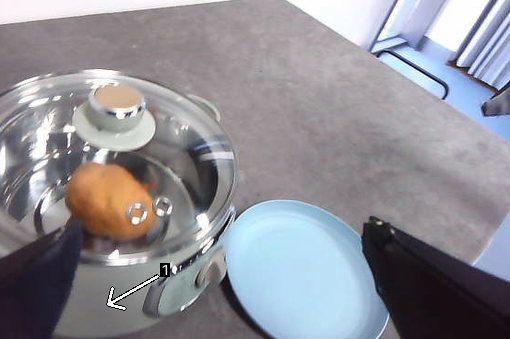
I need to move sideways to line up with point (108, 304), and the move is 92 millimetres to the left.
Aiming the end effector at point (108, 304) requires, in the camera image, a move down.
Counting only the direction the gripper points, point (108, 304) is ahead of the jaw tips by 154 millimetres.
